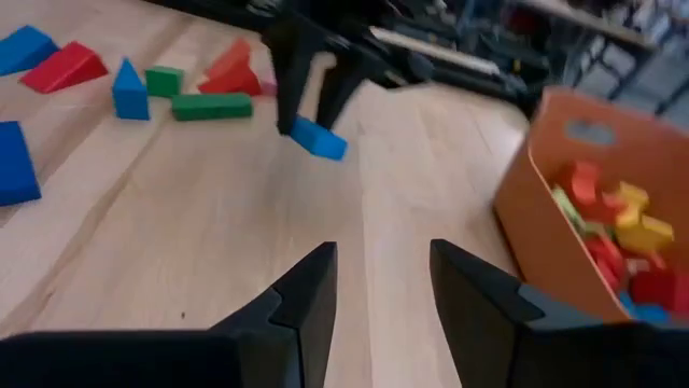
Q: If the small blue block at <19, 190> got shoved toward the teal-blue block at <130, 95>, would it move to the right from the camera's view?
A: yes
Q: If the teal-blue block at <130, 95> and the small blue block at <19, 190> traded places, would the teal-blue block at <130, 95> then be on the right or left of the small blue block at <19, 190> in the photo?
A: left
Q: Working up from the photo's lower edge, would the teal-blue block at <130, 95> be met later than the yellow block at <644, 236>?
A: yes
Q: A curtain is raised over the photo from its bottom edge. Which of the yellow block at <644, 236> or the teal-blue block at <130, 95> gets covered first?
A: the yellow block
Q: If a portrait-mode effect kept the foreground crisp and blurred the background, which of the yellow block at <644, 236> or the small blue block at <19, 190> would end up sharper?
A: the small blue block
